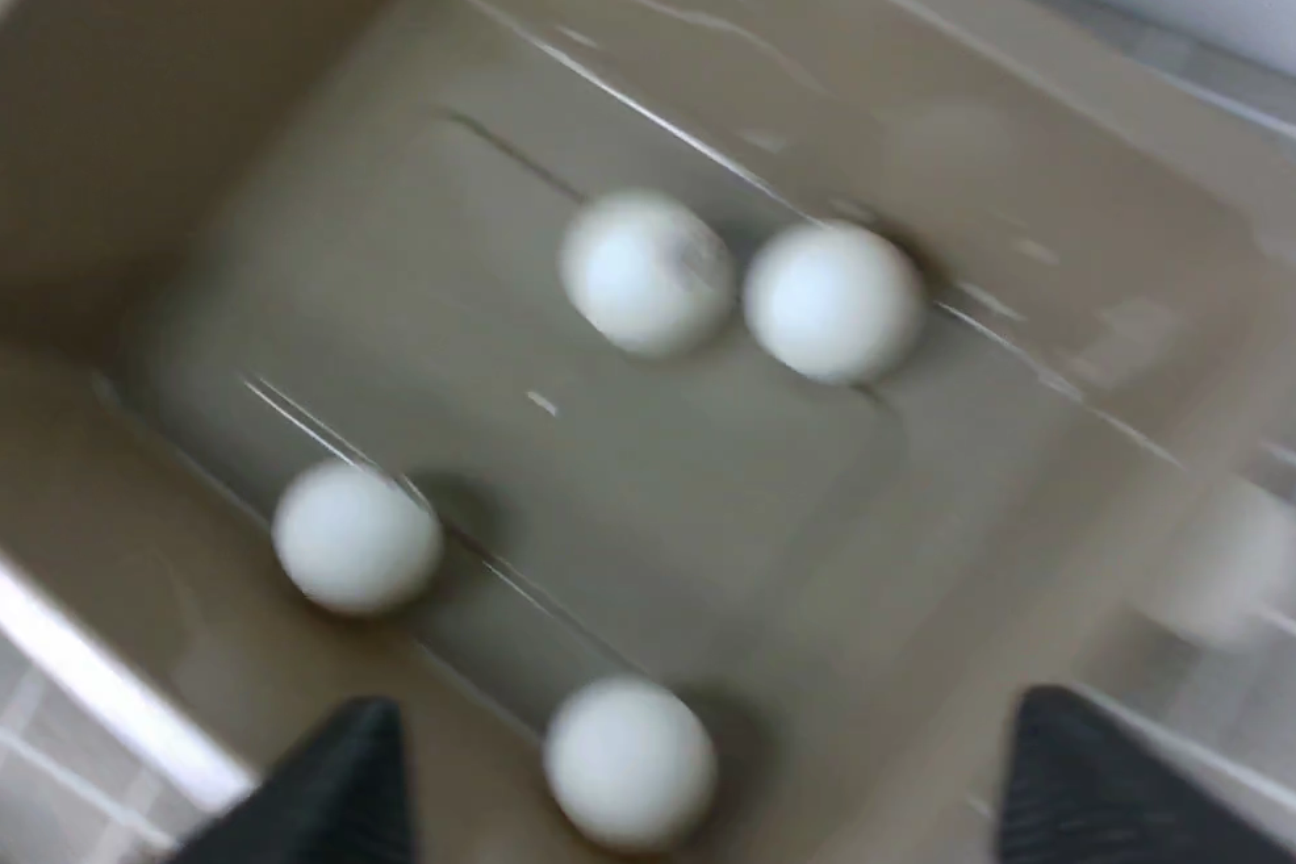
Query: Determine the physical width of the small white table tennis ball seen at x=833, y=287. Give it in cm. Just the number.
Result: 4.7
